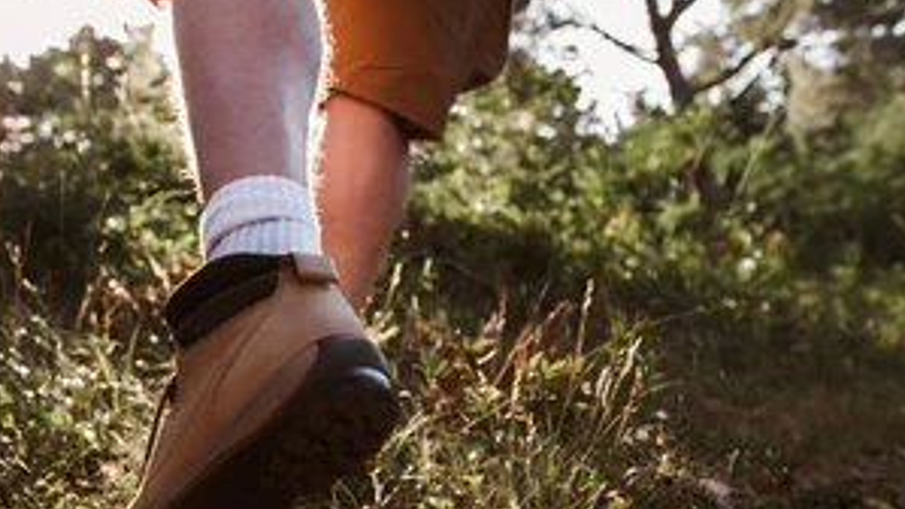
The actual distance between the white sock at (258, 219) and pixel (183, 507) is close to 21.7 cm.
Judging by eye, the white sock at (258, 219) is 74.4 cm from the camera.
In camera coordinates, the boot sole at (273, 471) has a depth of 70.0 cm.
From the lens, the tan hiking boot at (252, 413) is about 68.6 cm away.
Along the camera's viewing axis, pixel (325, 416) is 67.7 cm out.
Pixel (264, 131) sits 74.6 cm from the camera.
